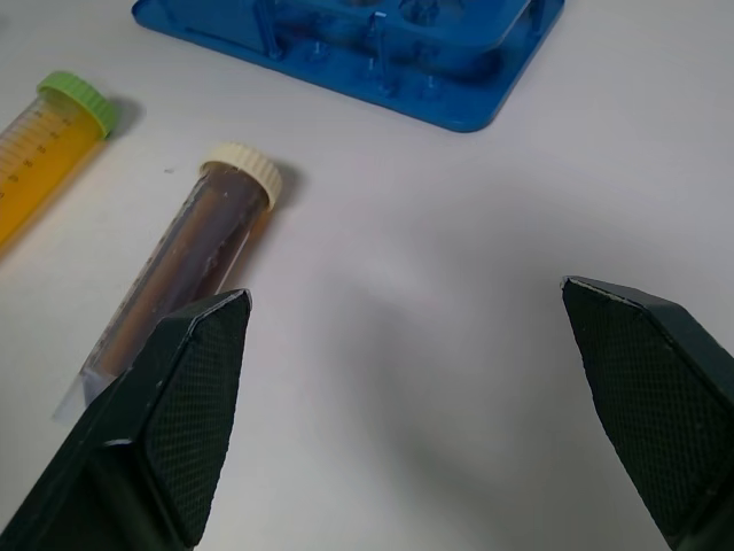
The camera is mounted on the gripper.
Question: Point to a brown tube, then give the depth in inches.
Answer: (189,264), 6.8 inches

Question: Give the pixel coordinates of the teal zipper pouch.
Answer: The camera can't see the teal zipper pouch from here.

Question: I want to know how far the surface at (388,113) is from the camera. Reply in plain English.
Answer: Judging by eye, the surface at (388,113) is 9.2 inches from the camera.

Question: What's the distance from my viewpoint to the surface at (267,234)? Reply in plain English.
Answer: Seen from the camera, the surface at (267,234) lies at a depth of 8.0 inches.

